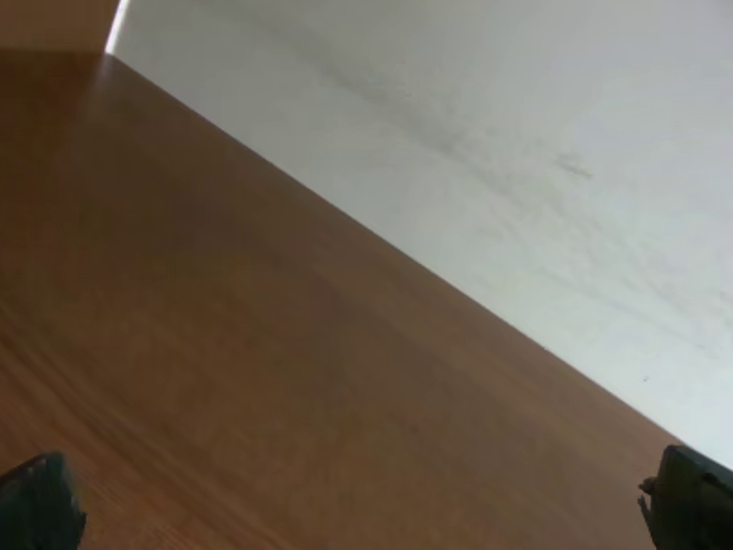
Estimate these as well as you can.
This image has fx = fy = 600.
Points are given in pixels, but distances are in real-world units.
Prompt: how far between point 295,259 and point 191,461
Roughly is fine.
Response: I get 10 inches.

Prompt: how far between point 402,19 and point 323,272
Roughly is fine.
Response: I get 10 inches.

Prompt: how far between point 338,541 and point 151,153
Roughly is fine.
Response: I get 15 inches.

Prompt: please estimate depth for point 323,272
Roughly is fine.
Response: Looks like 21 inches.

Prompt: In this picture, how far from the camera is point 191,461? Roughly is fine.
Response: 12 inches, roughly.

Prompt: From this vantage point, how far off is point 295,259? Roughly is fine.
Response: It's 20 inches away.

Prompt: Is point 402,19 nearer to the camera than point 338,541, or the other way round?
Response: Should be point 338,541.

